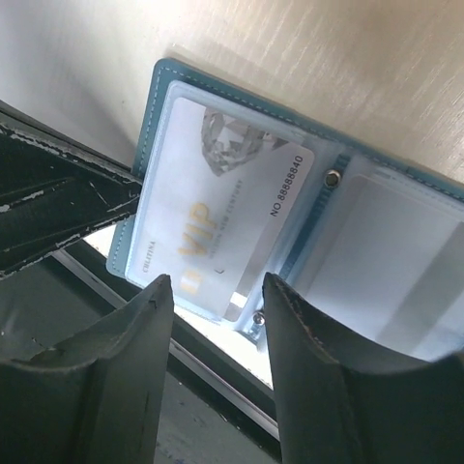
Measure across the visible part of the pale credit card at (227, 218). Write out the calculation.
Physical size ~ 6.1 cm
Edges: (145, 179), (275, 241)
Apparent size = sqrt((275 - 145)**2 + (241 - 179)**2) = 144 px
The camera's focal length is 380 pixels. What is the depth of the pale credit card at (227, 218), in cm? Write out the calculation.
Distance = focal length * physical size / apparent size = 380 * 6.1 / 144 = 16.1 cm
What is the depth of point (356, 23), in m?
0.121
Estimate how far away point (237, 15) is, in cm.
13.5
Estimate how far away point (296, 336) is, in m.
0.087
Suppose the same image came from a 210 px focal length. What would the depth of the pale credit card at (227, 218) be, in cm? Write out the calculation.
Distance = focal length * physical size / apparent size = 210 * 6.1 / 144 = 8.9 cm
